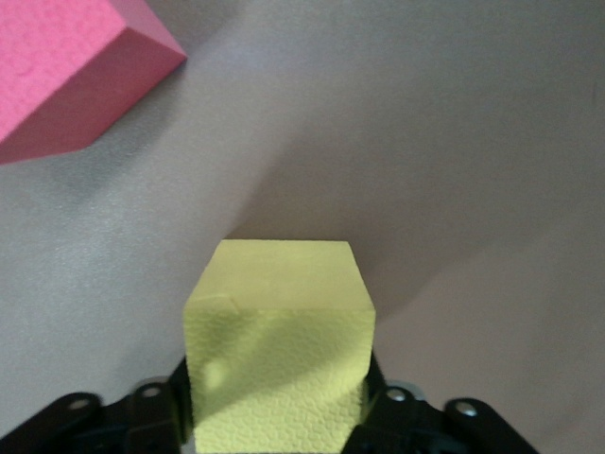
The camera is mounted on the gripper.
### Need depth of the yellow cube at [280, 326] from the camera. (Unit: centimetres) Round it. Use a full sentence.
From the lens, the yellow cube at [280, 326] is about 12 centimeters away.

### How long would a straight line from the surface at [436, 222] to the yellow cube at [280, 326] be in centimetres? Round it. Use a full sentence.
Taking depth into account, the surface at [436, 222] and the yellow cube at [280, 326] are 10 centimeters apart.

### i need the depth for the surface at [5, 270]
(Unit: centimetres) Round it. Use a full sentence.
The distance from the camera to the surface at [5, 270] is 17 centimeters.

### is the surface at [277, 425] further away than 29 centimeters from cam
No.

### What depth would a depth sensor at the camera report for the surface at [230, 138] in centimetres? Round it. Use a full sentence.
In camera coordinates, the surface at [230, 138] has a depth of 16 centimeters.

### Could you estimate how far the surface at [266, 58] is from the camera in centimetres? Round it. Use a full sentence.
The depth of the surface at [266, 58] is 15 centimeters.

